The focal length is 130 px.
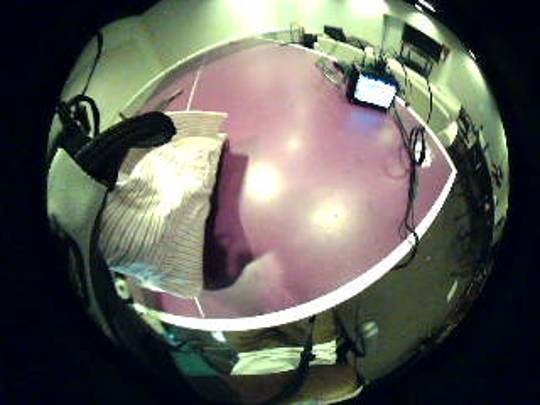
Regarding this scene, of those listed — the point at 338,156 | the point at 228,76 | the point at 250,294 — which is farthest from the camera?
the point at 228,76

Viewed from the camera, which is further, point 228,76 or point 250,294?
point 228,76

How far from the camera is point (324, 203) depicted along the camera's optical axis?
245 millimetres

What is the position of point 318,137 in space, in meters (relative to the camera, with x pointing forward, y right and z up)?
(0.315, 0.117, 0.122)

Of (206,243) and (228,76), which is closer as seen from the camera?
(206,243)

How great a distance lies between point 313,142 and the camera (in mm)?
310

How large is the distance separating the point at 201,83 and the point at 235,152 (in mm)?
633

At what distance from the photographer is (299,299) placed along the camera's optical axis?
0.573 feet

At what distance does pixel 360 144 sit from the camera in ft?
0.943

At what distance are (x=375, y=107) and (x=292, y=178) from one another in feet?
1.469

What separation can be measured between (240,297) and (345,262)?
20.2 centimetres

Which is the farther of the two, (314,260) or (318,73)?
(318,73)

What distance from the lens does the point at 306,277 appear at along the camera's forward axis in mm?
193

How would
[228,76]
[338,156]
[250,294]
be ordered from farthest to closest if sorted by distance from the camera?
[228,76]
[338,156]
[250,294]

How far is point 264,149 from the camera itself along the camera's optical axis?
1.031 feet

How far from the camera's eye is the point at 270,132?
1.106 ft

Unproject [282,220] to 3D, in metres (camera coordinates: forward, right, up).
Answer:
(0.243, 0.019, -0.068)

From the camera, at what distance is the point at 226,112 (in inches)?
15.73

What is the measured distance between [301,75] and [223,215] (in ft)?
2.168

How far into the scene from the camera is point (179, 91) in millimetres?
540

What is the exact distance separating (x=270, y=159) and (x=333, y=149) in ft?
0.505

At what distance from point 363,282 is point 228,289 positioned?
0.818 feet

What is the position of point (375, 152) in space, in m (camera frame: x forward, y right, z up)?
(0.273, 0.263, 0.082)
